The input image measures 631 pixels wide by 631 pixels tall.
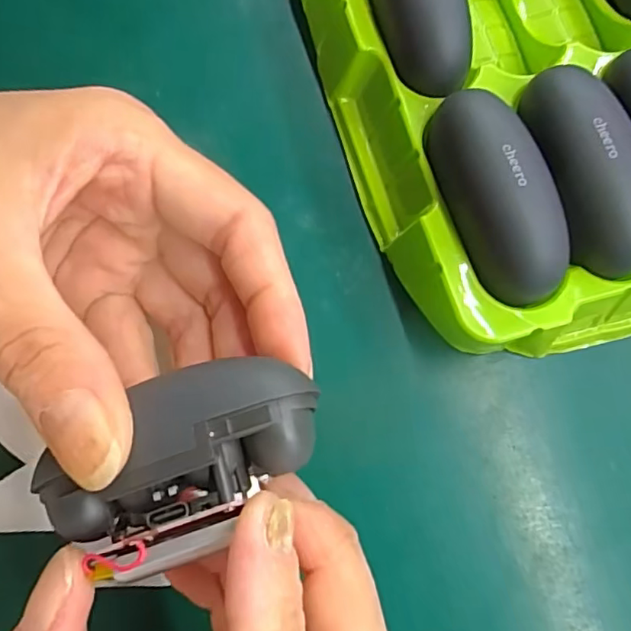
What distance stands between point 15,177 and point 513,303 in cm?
13.6

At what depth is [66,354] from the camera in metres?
0.111

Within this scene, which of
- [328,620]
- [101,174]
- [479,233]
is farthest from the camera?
[479,233]

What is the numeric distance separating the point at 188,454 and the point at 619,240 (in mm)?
134

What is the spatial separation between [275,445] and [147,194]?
0.071 m

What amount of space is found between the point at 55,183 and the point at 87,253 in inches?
1.27

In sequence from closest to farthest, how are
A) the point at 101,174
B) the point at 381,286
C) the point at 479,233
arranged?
the point at 101,174
the point at 479,233
the point at 381,286

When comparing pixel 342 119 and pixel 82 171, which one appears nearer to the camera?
pixel 82 171

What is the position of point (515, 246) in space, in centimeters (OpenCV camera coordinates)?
(5.6, -1.9, 15.4)

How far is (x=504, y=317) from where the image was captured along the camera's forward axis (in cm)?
16.4

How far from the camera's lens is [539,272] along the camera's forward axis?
0.514 feet

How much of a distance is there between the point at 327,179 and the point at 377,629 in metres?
0.145

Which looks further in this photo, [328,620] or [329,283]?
[329,283]

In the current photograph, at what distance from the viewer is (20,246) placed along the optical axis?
0.118 metres

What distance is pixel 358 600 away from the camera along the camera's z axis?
0.113 m

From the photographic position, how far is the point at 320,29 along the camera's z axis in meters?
0.202

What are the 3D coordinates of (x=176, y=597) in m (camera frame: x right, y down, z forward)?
(-0.043, 0.088, 0.174)

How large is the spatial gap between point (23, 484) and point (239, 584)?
4.03 inches

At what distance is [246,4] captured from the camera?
0.732ft

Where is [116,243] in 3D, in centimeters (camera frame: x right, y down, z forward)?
(-5.7, -2.0, 15.5)

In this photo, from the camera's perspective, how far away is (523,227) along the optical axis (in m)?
0.152

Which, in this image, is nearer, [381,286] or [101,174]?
[101,174]

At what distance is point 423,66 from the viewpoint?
0.177m
